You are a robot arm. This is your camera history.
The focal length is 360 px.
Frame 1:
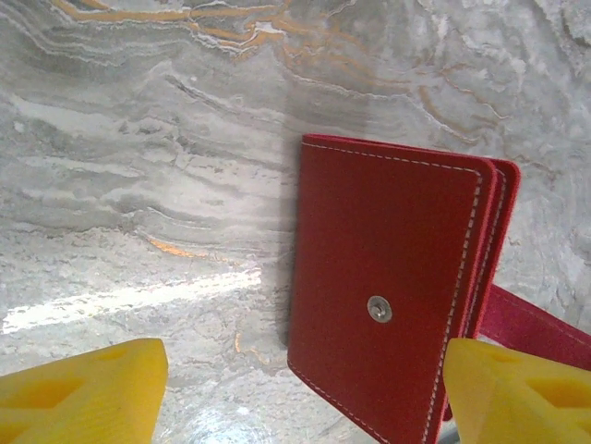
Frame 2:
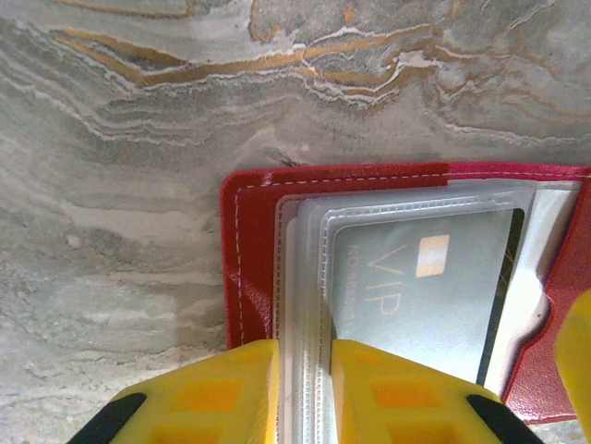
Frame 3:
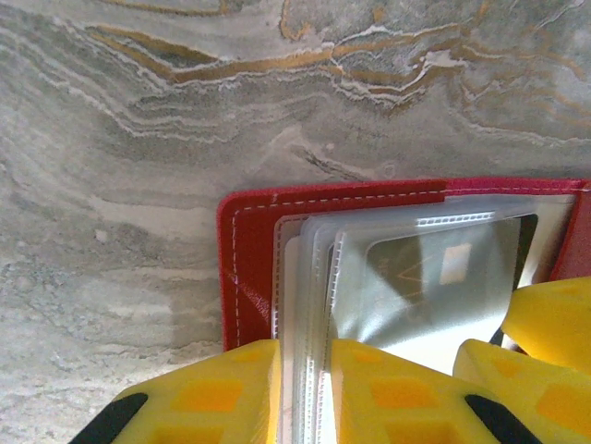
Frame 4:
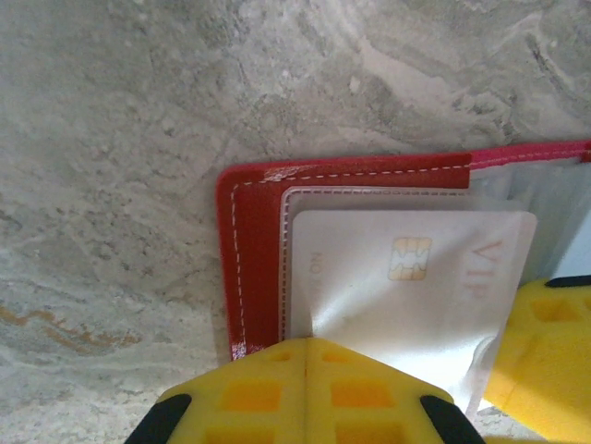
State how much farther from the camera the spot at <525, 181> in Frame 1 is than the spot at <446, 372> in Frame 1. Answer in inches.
5.2 in

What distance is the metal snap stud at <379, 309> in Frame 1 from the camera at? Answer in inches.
4.9 in

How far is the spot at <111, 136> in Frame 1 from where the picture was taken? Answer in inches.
4.6 in

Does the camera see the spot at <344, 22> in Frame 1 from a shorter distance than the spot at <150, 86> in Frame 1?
No

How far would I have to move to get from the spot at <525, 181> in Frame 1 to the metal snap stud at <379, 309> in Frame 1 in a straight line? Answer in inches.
6.3 in

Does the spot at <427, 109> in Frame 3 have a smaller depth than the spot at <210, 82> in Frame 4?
No

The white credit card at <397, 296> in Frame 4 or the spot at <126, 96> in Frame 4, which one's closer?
The spot at <126, 96> in Frame 4

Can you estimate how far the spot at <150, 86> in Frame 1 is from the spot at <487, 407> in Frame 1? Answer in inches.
5.0 in

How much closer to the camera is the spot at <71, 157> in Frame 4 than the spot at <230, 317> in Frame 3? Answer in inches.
1.0 in

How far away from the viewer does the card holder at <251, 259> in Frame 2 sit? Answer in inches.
3.4 in

